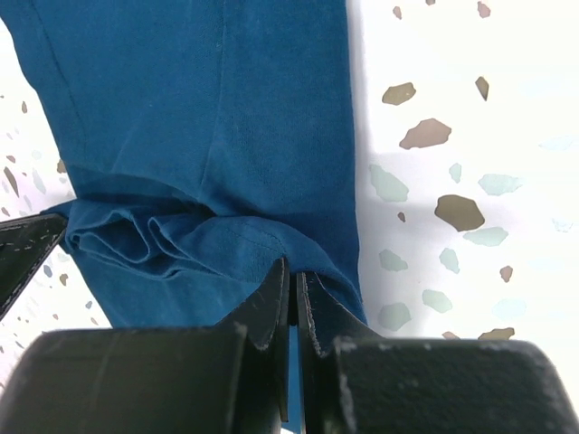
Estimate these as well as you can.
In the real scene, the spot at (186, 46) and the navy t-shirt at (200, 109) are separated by 3 cm, point to point.
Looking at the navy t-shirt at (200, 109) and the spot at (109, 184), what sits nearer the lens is the navy t-shirt at (200, 109).
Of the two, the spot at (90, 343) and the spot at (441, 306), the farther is the spot at (441, 306).
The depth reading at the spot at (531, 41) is 12 cm.
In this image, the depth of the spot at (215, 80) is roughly 17 cm.
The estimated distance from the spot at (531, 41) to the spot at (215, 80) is 13 cm.
